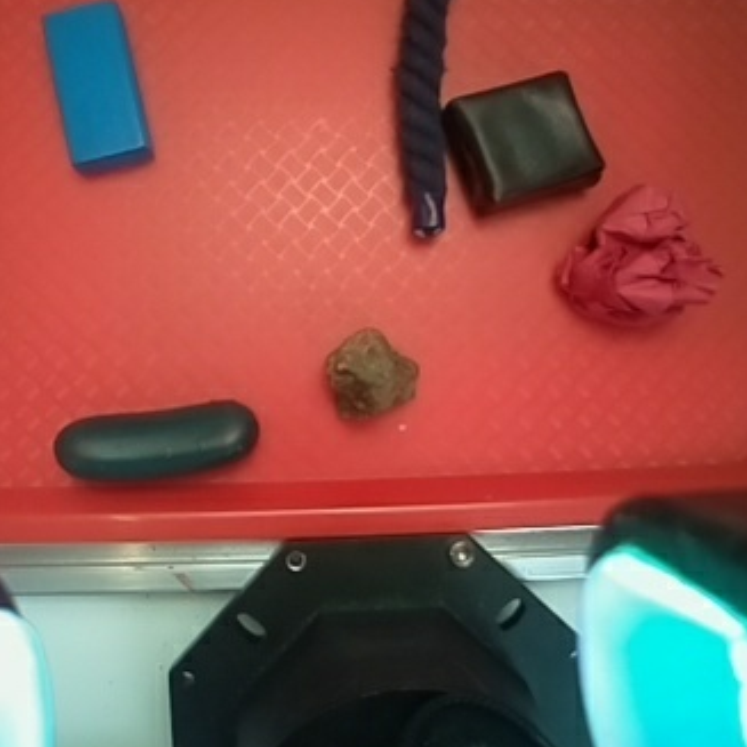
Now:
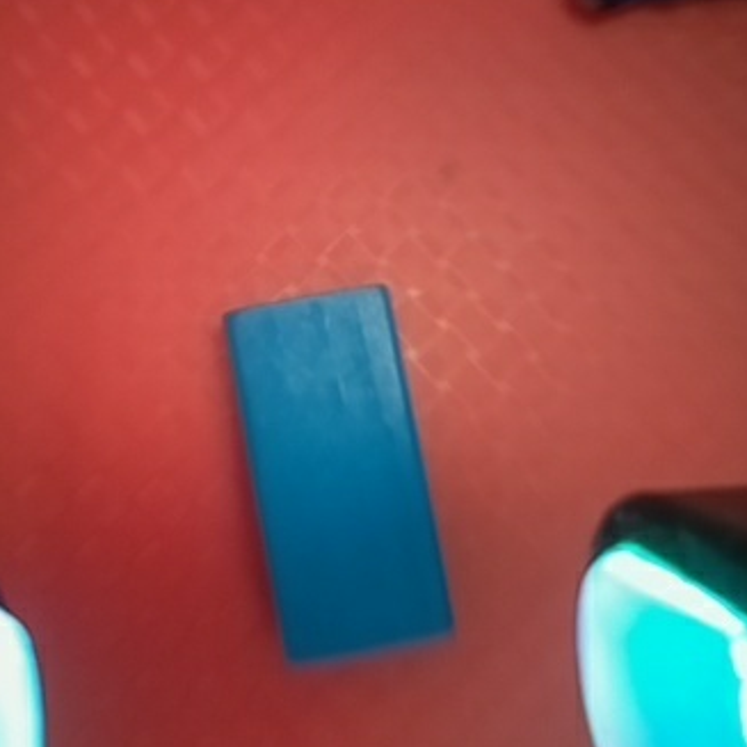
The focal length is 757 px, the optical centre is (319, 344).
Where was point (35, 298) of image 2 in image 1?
out of view
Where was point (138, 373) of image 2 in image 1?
[11, 62]
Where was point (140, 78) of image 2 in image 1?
out of view
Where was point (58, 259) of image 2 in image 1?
out of view
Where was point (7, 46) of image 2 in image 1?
out of view
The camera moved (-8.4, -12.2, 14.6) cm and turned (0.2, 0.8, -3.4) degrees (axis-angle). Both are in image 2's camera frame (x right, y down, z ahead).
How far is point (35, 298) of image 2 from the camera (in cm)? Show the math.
Match in image 1: out of view, so can't triangulate
Depth by eye ~ 14.3 cm
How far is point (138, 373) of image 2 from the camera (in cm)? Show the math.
Match in image 1: (11, 62)
Lens distortion: too large to triangulate
Depth by eye ~ 14.3 cm
